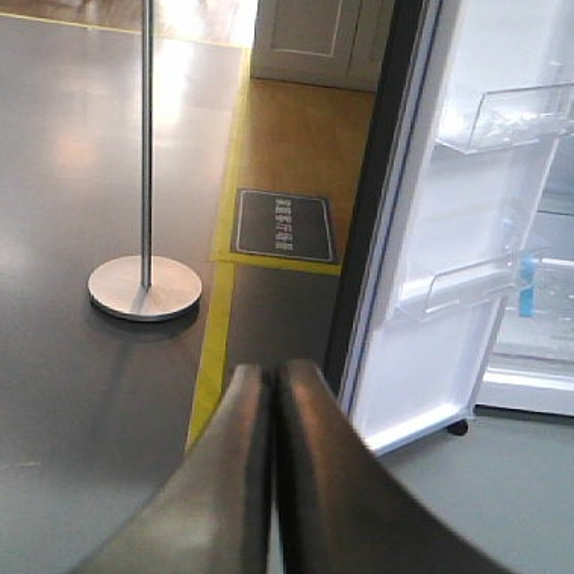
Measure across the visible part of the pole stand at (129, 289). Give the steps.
Actual size ≈ 26.2 cm
Edge pixels: (90, 289), (200, 289)
Apparent size = 200 - 90 = 110 px
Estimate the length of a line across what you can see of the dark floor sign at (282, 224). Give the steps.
Actual size ≈ 28.8 cm
Edge pixels: (236, 220), (330, 230)
Apparent size = √((330 - 236)² + (230 - 220)²) = 95 px
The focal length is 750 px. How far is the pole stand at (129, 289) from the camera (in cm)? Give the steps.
Depth = focal length · actual size / apparent size = 750 · 26.2 / 110 = 178.6 cm
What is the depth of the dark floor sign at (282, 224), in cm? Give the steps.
Depth = focal length · actual size / apparent size = 750 · 28.8 / 95 = 227.4 cm
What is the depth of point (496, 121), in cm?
103.2
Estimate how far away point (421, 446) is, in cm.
147.1
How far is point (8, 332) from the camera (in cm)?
164.5
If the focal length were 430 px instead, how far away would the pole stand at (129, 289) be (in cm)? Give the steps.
Depth = focal length · actual size / apparent size = 430 · 26.2 / 110 = 102.4 cm
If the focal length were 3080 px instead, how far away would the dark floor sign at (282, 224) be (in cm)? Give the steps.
Depth = focal length · actual size / apparent size = 3080 · 28.8 / 95 = 933.7 cm
